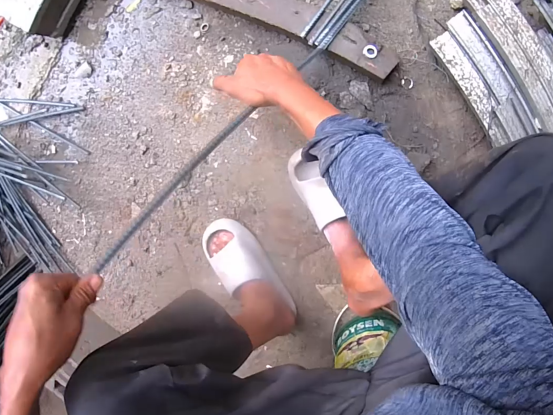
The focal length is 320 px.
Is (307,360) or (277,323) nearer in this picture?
(277,323)

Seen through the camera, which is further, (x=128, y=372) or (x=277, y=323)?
(x=277, y=323)

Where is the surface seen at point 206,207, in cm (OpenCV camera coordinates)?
(-15.3, -0.1, 69.7)

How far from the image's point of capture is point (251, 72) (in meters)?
0.416

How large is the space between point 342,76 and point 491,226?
0.443m

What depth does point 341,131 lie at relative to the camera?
321 mm

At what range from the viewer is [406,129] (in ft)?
1.929

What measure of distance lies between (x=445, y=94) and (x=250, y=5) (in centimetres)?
41.5

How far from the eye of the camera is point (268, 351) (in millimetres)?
753

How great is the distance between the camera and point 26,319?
200mm

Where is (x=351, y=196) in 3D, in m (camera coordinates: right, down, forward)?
(0.073, -0.011, 0.311)

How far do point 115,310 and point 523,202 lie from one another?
36.59 inches

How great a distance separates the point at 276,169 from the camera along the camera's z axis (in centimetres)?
64.8

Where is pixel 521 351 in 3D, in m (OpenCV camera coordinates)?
(0.149, 0.084, 0.138)

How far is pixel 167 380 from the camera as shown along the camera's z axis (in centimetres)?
27.1

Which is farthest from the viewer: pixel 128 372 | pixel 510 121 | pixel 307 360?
pixel 307 360

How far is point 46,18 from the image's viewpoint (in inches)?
20.78

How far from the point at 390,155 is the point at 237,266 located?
0.446 m

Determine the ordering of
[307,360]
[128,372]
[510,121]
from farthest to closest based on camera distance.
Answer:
[307,360], [510,121], [128,372]

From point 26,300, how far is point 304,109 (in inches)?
13.69

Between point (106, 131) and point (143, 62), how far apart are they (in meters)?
0.190

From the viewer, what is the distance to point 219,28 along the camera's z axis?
59.2 cm
